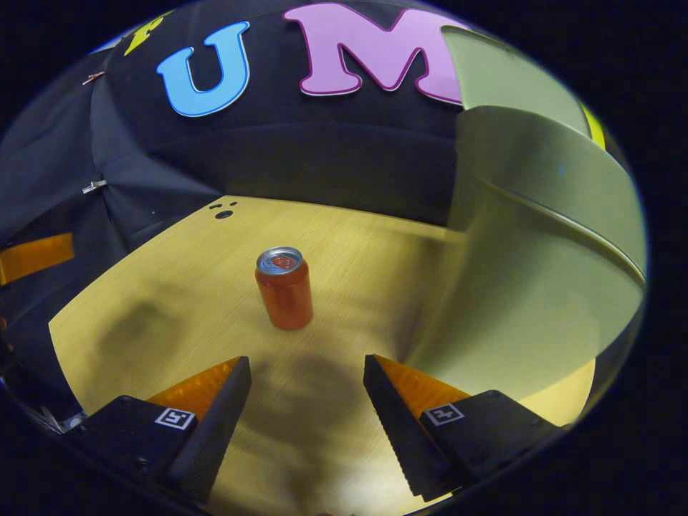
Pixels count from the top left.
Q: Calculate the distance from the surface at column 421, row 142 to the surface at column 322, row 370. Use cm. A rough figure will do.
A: I'd say 43cm.
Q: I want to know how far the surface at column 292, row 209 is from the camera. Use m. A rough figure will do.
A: Somewhere near 0.60m.
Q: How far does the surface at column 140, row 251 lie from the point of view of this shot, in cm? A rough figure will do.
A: I'd estimate 45cm.
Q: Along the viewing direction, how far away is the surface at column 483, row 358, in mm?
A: Approximately 131mm.
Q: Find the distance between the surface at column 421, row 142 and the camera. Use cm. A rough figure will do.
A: About 35cm.
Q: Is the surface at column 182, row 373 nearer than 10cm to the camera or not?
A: No.
